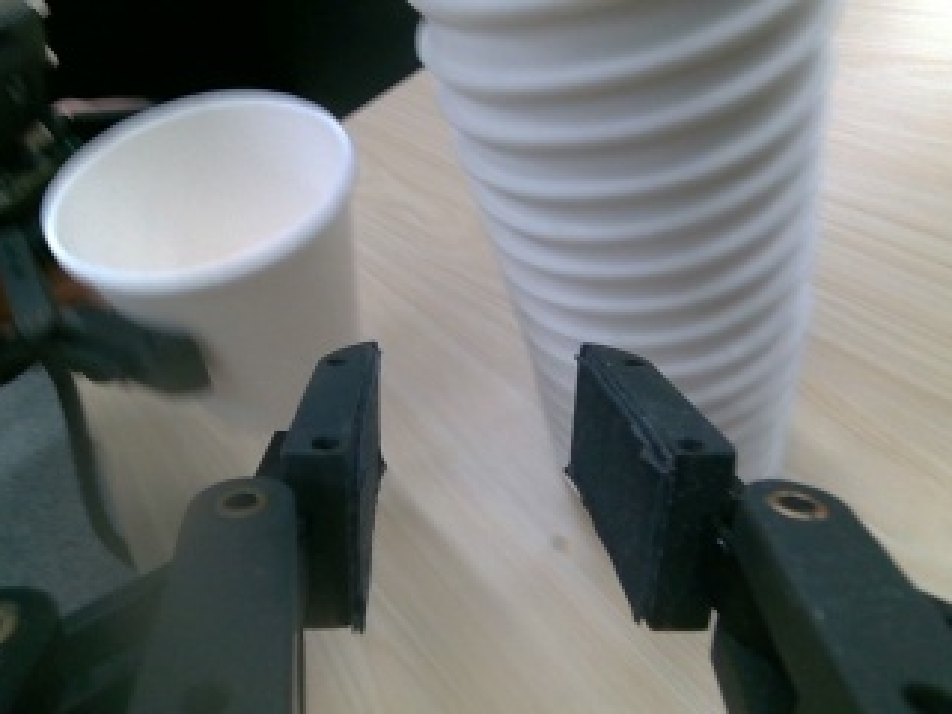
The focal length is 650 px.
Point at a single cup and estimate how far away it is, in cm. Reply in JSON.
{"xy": [215, 236], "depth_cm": 22.1}
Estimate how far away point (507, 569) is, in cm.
24.8
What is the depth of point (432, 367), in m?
0.331
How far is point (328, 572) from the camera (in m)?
0.076
